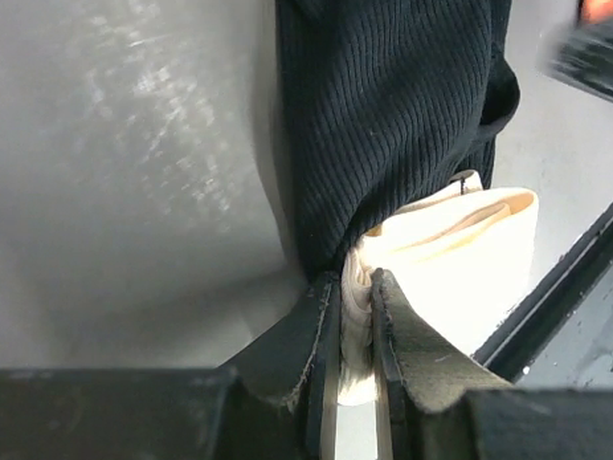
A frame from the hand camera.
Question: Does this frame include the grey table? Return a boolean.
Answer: True

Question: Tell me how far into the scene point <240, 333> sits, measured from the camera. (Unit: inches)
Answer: 5.6

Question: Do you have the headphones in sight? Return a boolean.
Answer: False

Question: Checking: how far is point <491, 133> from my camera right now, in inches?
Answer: 6.3

